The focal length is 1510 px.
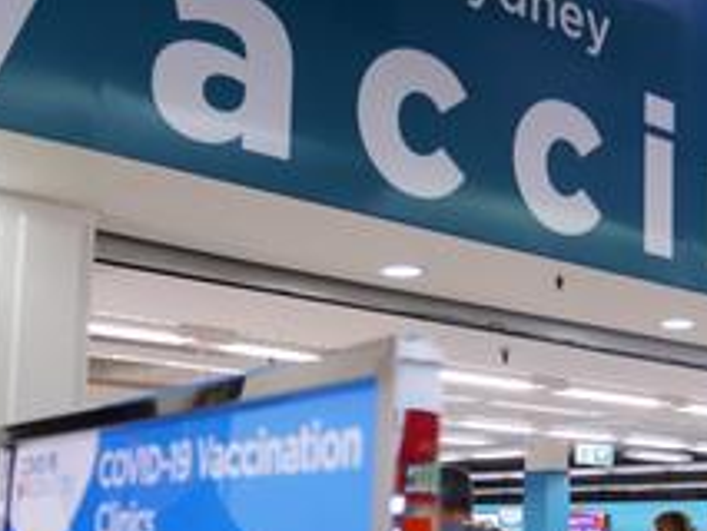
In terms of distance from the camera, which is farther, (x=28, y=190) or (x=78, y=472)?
(x=28, y=190)

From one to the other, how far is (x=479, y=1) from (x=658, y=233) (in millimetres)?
1395

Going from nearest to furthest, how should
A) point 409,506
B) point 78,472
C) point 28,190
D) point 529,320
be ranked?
point 409,506 < point 78,472 < point 28,190 < point 529,320

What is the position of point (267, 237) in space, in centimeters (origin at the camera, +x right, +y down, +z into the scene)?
(-32, -11, 574)

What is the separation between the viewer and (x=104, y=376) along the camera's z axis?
8.74 m

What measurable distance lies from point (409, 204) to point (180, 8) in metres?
1.13

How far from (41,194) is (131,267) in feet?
2.57

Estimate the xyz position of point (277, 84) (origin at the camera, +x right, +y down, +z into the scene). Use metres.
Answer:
(-0.24, -0.59, 4.97)

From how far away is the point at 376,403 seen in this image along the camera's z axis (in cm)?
112

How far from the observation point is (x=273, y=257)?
619 centimetres

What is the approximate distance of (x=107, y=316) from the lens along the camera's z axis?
6965mm

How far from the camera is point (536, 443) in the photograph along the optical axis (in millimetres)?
18492

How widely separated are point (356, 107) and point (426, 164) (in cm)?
38

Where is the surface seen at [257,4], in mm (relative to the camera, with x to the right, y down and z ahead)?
(-306, -839, 4923)

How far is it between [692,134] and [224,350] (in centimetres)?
280

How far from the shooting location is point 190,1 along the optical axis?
4.75 meters

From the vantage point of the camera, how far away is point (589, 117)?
243 inches

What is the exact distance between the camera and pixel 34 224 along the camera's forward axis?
5.24m

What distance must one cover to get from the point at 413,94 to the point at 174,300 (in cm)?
182

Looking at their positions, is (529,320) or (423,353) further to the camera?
(529,320)

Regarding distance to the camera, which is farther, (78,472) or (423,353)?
(78,472)

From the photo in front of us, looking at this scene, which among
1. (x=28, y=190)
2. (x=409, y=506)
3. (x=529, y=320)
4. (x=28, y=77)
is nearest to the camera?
(x=409, y=506)

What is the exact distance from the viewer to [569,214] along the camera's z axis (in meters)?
6.01
